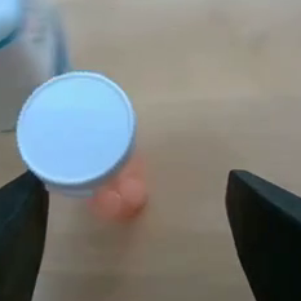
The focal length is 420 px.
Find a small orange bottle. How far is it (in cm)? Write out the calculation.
Location: (79, 138)
Opposite edges: (22, 158), (134, 139)
Apparent size = √((134 - 22)² + (158 - 139)²) = 114 px
Physical size ≈ 2.4 cm
Depth = focal length · physical size / apparent size = 420 · 2.4 / 114 = 8.8 cm
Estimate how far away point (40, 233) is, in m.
0.096
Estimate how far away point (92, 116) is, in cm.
9.1
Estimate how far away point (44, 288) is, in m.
0.140
